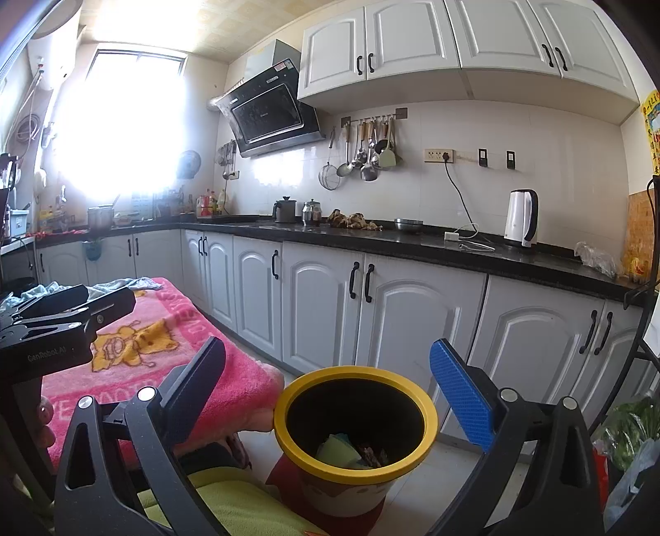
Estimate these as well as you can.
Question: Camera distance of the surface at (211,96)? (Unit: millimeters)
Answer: 2106 millimeters.

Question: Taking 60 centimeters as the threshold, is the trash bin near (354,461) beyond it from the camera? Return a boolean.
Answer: False

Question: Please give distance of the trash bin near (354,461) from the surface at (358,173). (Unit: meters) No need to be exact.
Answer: 1.38 meters.

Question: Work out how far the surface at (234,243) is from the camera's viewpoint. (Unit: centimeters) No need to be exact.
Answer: 128 centimeters.

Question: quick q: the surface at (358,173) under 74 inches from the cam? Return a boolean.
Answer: True

